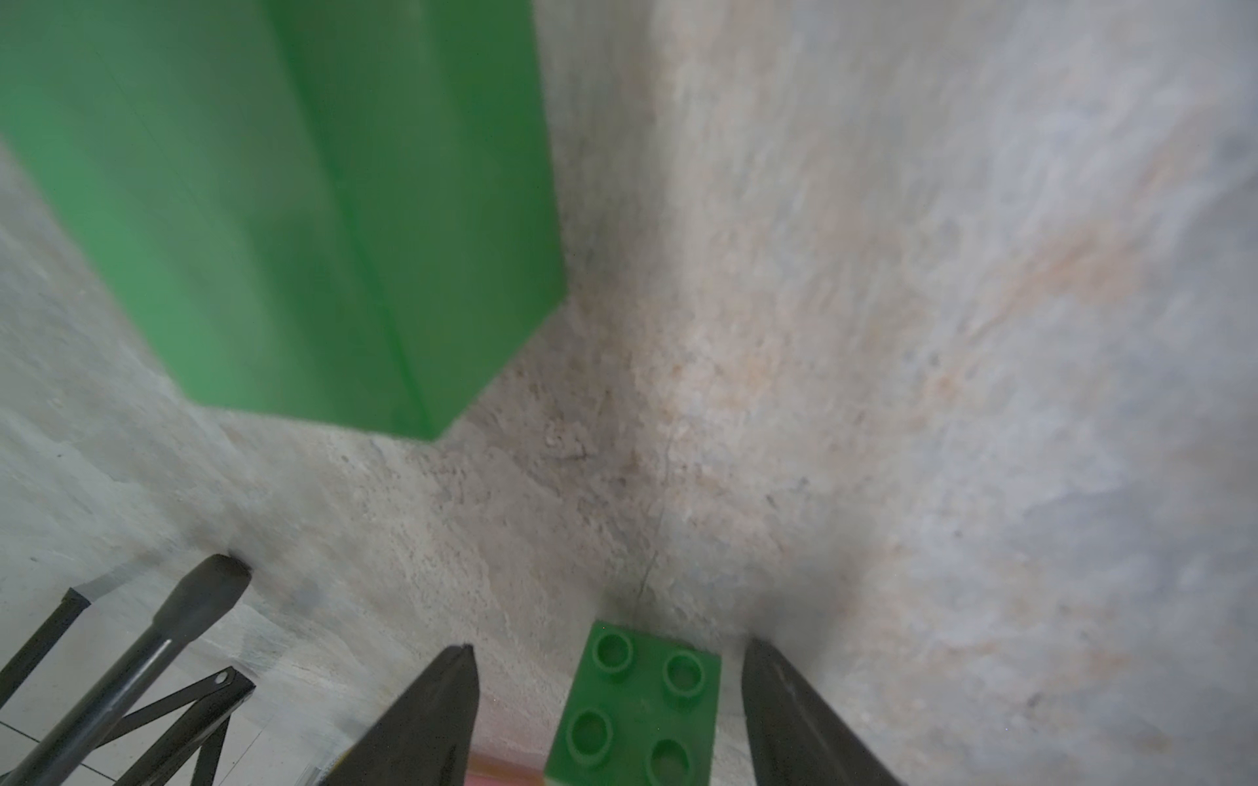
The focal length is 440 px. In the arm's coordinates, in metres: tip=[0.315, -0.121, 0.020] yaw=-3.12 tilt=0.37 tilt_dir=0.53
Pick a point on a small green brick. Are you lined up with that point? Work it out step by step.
Small green brick: at (640, 702)
Where the gripper would land: (611, 661)
Offset right in the image ≈ 0.008 m
Offset up in the image ≈ 0.003 m
Image right, in the arm's axes = (cos(yaw), sin(yaw)) = (cos(-3.12), sin(-3.12)) = (-1.000, -0.022)
Image up, in the arm's axes = (-sin(yaw), cos(yaw)) = (0.022, -1.000)
Move = offset right × image right + offset up × image up = 0.008 × (-1.000, -0.022) + 0.003 × (0.022, -1.000) = (-0.008, -0.003) m
Target = tip + move = (0.315, -0.121) + (-0.008, -0.003) = (0.307, -0.124) m
Length of the move = √((-0.008)² + (-0.003)²) = 0.009 m
Lined up (within 0.02 m)? 0.009 < 0.02, so yes
